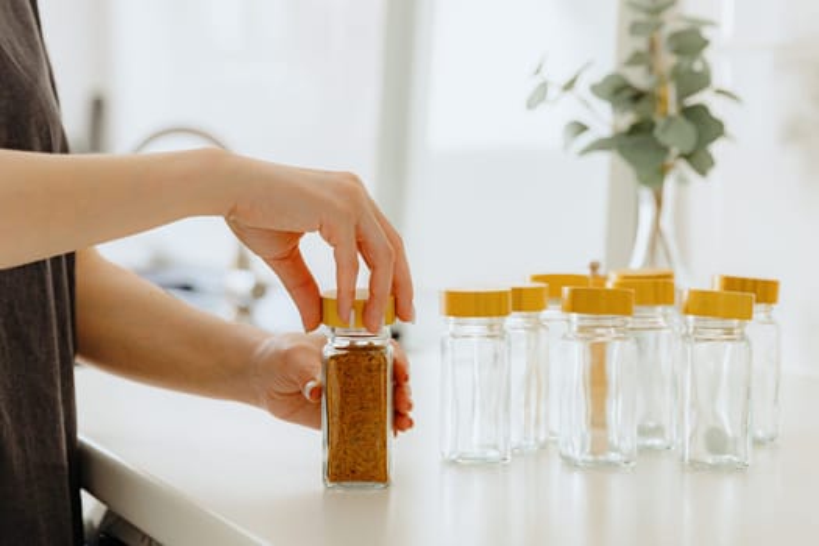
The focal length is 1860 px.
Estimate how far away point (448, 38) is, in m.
2.155
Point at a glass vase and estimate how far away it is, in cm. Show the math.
Pixel: (659, 230)
Opposite edges: (654, 186), (679, 286)
Size in pixels = √((679 − 654)² + (286 − 186)²) = 103 px
True size ≈ 9.3 cm
Depth = focal length × true size / size in pixels = 1860 × 9.3 / 103 = 167.9 cm
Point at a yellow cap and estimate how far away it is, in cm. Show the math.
Pixel: (356, 309)
Opposite edges: (322, 309), (393, 311)
Size in pixels = √((393 − 322)² + (311 − 309)²) = 71 px
True size ≈ 4.2 cm
Depth = focal length × true size / size in pixels = 1860 × 4.2 / 71 = 110.0 cm
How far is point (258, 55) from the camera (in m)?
2.647
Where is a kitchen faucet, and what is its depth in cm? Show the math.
Pixel: (241, 267)
Opposite edges: (173, 127), (251, 320)
Size in pixels = √((251 − 173)² + (320 − 127)²) = 208 px
True size ≈ 22.5 cm
Depth = focal length × true size / size in pixels = 1860 × 22.5 / 208 = 201.2 cm
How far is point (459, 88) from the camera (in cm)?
214.3
